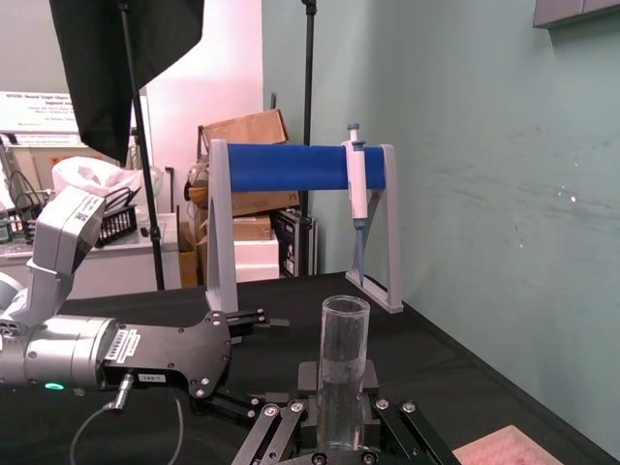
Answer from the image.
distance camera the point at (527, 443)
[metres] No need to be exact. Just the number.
0.31

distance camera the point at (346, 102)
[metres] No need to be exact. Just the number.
1.43

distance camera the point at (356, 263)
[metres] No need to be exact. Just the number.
0.72

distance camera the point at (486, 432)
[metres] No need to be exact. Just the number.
0.40

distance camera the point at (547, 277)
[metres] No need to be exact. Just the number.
0.73

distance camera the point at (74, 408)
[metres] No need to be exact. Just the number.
0.42

